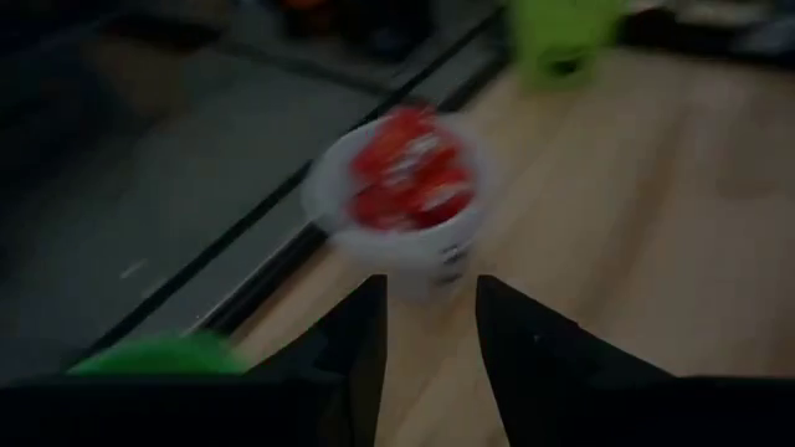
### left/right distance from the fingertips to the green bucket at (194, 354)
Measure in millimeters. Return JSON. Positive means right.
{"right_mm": -124}

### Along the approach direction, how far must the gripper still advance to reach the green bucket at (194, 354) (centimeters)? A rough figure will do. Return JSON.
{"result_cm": 9}

